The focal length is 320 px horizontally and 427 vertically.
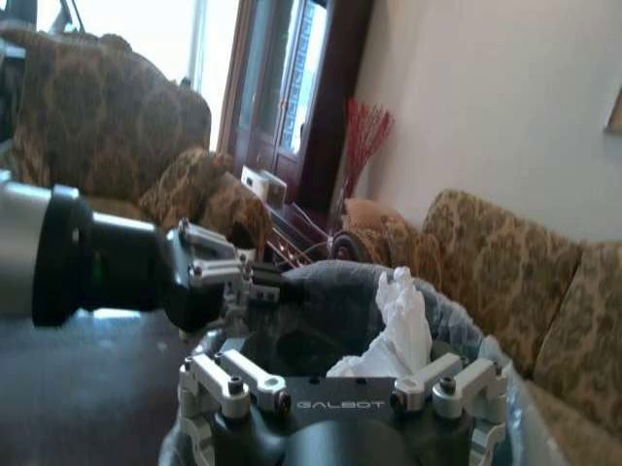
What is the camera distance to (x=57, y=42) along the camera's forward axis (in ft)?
4.739

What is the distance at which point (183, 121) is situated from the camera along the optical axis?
5.965 feet

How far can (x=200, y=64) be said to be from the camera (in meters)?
3.737

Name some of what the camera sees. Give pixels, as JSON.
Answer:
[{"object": "blown-out window", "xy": [219, 58]}]

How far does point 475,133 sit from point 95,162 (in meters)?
2.197

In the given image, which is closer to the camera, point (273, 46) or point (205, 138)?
point (205, 138)

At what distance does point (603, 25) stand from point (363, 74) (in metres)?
1.615

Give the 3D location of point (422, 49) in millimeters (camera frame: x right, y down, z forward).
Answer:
(823, -1068, 2376)

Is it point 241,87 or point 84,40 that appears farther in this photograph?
point 241,87

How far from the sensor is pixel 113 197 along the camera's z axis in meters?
1.626

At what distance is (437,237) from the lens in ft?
6.047

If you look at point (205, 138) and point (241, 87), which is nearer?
point (205, 138)

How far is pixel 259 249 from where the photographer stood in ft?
5.208

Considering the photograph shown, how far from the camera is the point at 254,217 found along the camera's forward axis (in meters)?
1.511

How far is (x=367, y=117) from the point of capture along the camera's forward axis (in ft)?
8.535

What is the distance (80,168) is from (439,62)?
2280 mm

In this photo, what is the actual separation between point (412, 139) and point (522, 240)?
105.8 centimetres

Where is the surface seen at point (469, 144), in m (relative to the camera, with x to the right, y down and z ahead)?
(1.027, -0.464, 2.064)
